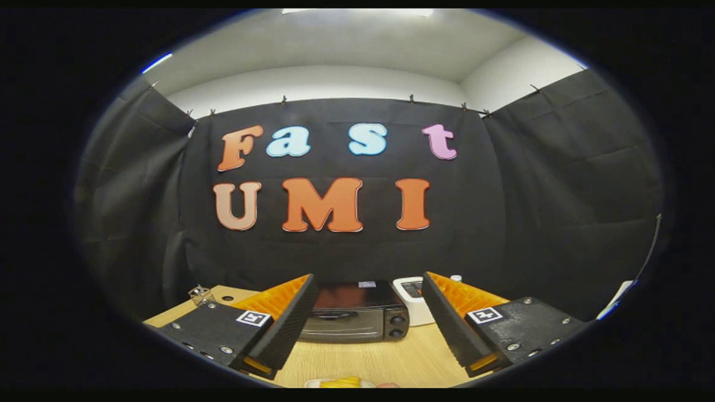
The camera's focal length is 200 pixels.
How far off is the spot at pixel (394,241) from whoever took this picture? (in cm)

87.8 cm

Estimate the distance between the camera and the spot at pixel (412,332). (in cm)

40.4 cm

I want to know how far the spot at pixel (454,135) is from the camera. (in cm)

99.7 cm

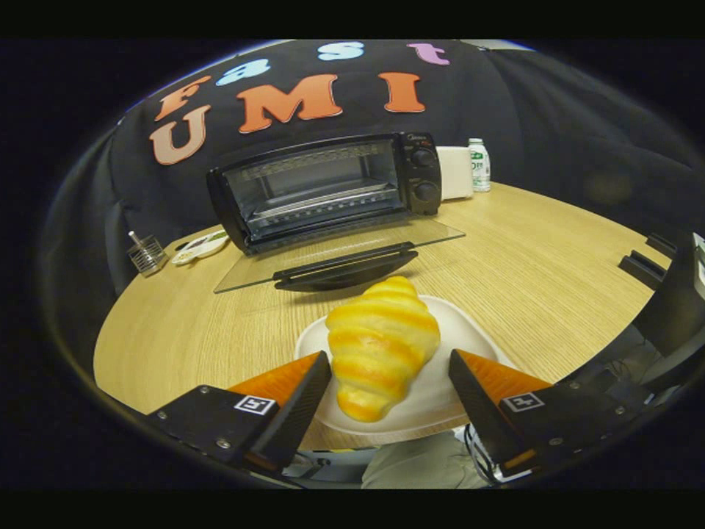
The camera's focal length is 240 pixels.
How far off is the round wooden table at (545,249) from whoever took this picture? (in cm)

25.3 cm

Estimate the distance between the camera and the spot at pixel (496,386). (in cm)

8.2 cm

I want to know how far the toaster oven at (324,189) is from the camera. (in cm)

47.7 cm

